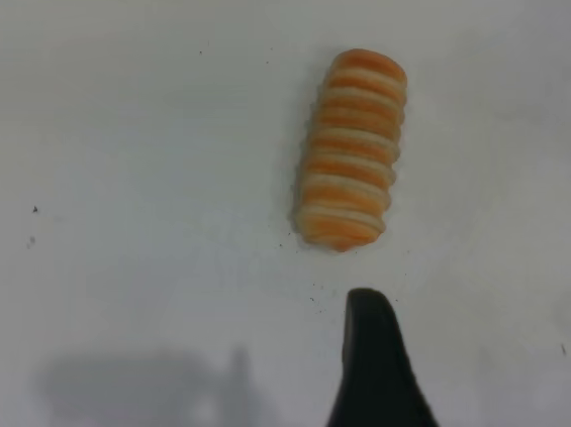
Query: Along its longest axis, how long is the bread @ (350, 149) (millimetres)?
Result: 147 mm.
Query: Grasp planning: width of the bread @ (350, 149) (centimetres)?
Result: 6 cm.
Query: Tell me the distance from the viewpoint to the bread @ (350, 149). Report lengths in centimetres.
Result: 42 cm.
